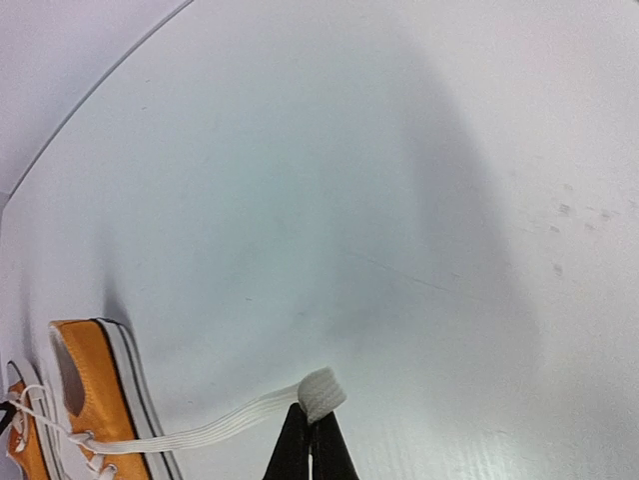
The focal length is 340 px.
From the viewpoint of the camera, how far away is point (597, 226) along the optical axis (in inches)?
5.67

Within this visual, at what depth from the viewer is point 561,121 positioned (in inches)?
6.30

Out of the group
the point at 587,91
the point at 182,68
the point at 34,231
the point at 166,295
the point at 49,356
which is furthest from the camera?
the point at 34,231

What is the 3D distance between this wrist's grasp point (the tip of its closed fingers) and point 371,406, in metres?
0.107

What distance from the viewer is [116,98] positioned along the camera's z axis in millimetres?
387

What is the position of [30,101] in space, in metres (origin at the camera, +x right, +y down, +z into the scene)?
(-0.526, -0.259, 0.456)

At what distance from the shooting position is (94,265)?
1.103 feet

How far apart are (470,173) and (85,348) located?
0.322m

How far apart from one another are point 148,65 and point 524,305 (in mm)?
461

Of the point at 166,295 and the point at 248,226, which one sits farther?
the point at 166,295

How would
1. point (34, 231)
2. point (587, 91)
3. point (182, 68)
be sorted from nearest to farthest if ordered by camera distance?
point (587, 91), point (182, 68), point (34, 231)

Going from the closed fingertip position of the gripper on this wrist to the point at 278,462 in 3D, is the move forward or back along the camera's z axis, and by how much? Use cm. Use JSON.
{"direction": "back", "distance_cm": 3.0}

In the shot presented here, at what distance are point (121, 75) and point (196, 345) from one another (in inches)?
15.39

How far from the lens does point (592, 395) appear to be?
0.425 ft

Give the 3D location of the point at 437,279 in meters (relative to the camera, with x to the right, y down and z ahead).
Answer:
(0.070, 0.022, 0.182)

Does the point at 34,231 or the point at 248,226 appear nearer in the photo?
the point at 248,226

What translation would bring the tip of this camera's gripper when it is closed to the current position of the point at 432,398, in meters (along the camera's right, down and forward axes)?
(0.065, 0.037, 0.076)

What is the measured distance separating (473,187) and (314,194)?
0.101 m

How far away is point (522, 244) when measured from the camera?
0.535 ft

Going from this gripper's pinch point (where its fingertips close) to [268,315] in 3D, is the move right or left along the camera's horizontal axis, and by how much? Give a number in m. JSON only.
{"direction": "left", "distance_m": 0.032}

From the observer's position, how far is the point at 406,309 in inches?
7.33

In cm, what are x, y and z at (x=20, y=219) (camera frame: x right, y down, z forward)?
(-58.3, -4.2, 51.6)

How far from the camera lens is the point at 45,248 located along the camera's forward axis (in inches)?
16.53

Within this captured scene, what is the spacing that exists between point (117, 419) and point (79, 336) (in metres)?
0.079

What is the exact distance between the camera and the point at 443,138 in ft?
0.631

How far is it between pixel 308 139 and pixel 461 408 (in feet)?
0.648
